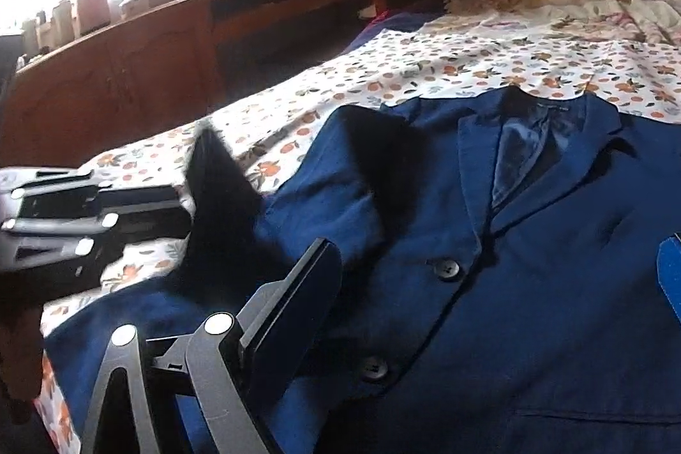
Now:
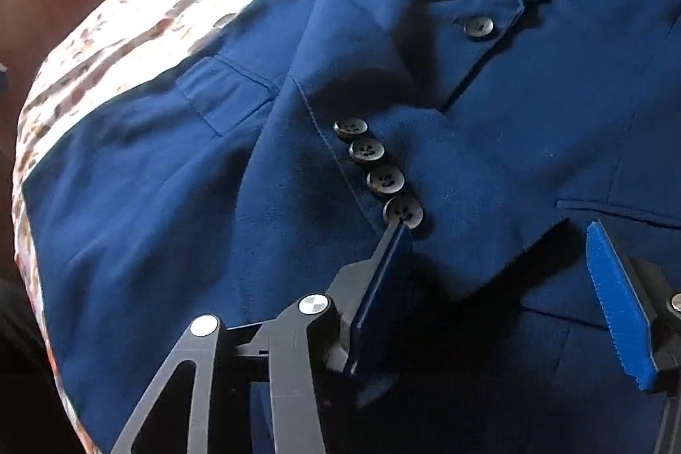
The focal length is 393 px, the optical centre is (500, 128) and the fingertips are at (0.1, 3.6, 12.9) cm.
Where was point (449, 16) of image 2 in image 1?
[421, 257]
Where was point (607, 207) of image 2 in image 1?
[551, 412]
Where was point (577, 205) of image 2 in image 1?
[530, 412]
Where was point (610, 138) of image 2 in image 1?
[553, 360]
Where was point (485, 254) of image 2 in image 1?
out of view
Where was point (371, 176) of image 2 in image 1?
[377, 406]
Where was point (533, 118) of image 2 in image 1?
[494, 351]
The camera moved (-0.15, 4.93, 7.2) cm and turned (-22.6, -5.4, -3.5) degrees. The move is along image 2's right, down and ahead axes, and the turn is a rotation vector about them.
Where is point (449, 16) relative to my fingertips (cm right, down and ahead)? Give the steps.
Match in image 1: (421, 257)
Lens distortion: too large to triangulate
Estimated depth ≈ 25.2 cm
Right of the camera ≈ -3.4 cm
Down from the camera ≈ -7.5 cm
From the fingertips = (right, down, depth) - fingertips = (-3.4, -7.5, 25.2) - (0.1, 3.6, 12.9) = (-3.5, -11.1, 12.3) cm
If I closed now, would that point be between the fingertips? no
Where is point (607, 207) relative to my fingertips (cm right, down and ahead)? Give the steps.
Match in image 1: (551, 412)
Lens distortion: significant, but it mostly cancels in the depth
Without the rotation = (551, 412) rotated by (22.6, 5.4, 3.5) degrees = (567, 226)
Disparity in x = 567 - 607 = -40 px
Pixels from centre = 567 - 500 = 67 px
Depth = (focal length × move right - pixels from centre × move ahead) / disparity = (393 × (-0.15) - 67 × 7.2) / (-40) = (-58.95 - 482.4) / (-40) = -541.35 / (-40) = 13.5 cm
Right of the camera ≈ 3.8 cm
Down from the camera ≈ 2.8 cm
From the fingertips = (right, down, depth) - fingertips = (3.8, 2.8, 13.5) - (0.1, 3.6, 12.9) = (3.7, -0.8, 0.6) cm
If I closed now, would that point be between the fingertips? maybe
